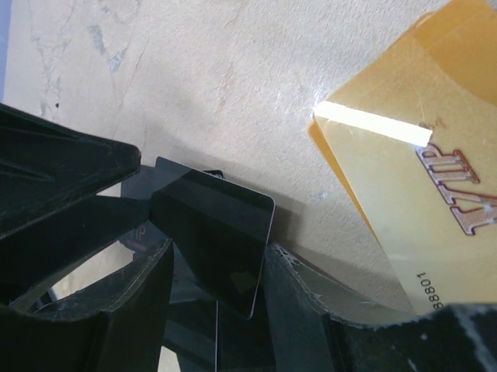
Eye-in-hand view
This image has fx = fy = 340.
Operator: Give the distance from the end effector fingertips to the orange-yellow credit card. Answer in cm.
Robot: Something like 9.2 cm.
